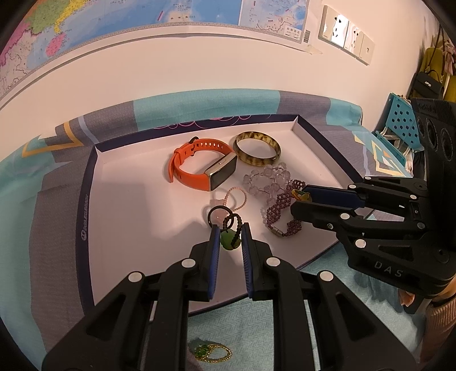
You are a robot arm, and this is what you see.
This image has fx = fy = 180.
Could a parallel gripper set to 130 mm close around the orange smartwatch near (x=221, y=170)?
Yes
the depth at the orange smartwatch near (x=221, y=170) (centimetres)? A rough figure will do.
It's roughly 16 cm from the lens.
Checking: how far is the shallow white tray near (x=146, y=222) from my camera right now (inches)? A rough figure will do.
Close to 6 in.
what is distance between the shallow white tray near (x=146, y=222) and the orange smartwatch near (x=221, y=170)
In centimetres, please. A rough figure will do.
Close to 8 cm.
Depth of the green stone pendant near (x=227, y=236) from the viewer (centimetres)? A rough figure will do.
Roughly 13 cm.
